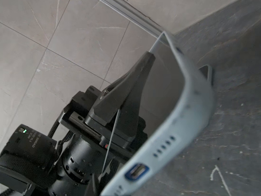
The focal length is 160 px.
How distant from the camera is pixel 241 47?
1.213ft

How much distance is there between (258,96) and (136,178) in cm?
31.0

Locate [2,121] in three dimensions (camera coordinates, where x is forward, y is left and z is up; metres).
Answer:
(0.529, 0.471, -0.080)

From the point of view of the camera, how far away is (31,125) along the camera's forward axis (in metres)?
0.566

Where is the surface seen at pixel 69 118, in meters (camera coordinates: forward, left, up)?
(0.157, 0.063, -0.020)

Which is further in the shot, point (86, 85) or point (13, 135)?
point (86, 85)

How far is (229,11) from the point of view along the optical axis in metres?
0.450

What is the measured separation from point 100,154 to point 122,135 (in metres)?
0.036

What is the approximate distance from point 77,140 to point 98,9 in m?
0.612

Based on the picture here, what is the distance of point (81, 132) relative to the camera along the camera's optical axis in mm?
157

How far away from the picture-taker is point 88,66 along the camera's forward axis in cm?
63.7

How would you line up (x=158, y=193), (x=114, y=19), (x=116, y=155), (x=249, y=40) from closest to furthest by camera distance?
(x=116, y=155)
(x=249, y=40)
(x=158, y=193)
(x=114, y=19)

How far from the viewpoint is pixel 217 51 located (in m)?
0.424

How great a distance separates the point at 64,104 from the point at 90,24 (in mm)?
323

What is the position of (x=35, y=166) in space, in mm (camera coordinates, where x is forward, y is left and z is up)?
(170, 109, -73)

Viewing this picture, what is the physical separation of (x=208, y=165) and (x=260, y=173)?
8.0 centimetres

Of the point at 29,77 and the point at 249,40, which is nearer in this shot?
the point at 249,40

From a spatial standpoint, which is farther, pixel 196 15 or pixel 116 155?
pixel 196 15

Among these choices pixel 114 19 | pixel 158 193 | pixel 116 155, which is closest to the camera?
pixel 116 155

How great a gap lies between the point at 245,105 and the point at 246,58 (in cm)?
9.7

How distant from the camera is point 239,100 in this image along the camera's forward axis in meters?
0.323

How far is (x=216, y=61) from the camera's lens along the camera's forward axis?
0.412 m

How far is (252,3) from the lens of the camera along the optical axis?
39.8 centimetres
